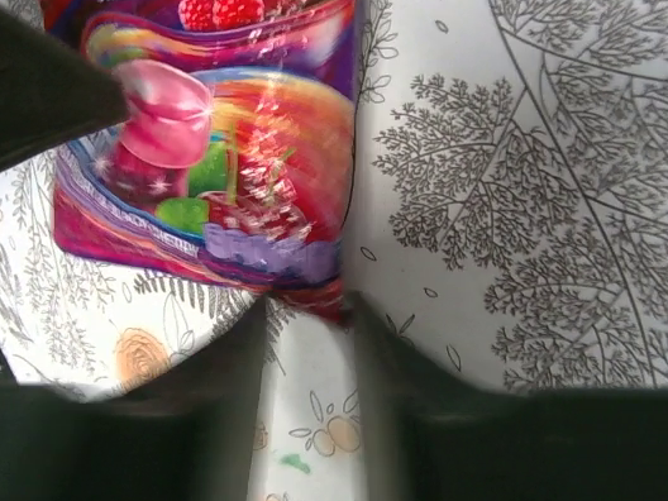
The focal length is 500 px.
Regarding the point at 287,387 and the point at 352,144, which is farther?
the point at 287,387

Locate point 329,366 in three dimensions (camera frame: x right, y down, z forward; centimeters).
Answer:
(-0.2, 3.8, 16.4)

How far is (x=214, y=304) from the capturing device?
185 millimetres

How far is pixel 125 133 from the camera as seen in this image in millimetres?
146

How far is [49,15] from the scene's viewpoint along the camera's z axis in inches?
5.97

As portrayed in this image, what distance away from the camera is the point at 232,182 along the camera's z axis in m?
0.13

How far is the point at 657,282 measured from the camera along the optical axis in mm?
114

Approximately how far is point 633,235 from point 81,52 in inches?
6.28

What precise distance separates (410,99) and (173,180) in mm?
71

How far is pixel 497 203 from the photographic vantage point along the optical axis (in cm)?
12.7

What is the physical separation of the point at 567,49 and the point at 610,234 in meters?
0.04

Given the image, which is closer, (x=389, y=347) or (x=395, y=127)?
(x=389, y=347)

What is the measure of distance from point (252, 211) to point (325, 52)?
0.147ft

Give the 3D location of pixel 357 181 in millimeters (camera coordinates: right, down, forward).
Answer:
(7, -20, 145)

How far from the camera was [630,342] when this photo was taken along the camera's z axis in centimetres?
11.9

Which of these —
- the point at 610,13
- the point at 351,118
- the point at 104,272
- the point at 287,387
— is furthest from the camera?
the point at 104,272

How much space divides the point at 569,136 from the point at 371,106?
51mm

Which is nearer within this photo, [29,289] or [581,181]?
[581,181]

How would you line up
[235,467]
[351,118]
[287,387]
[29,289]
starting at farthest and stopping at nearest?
[29,289], [287,387], [351,118], [235,467]

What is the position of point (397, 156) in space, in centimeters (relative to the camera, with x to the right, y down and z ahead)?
(1.7, -2.6, 13.7)

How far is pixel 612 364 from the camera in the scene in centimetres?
12.2

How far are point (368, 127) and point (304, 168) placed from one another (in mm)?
26

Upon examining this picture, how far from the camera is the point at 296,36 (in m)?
0.12
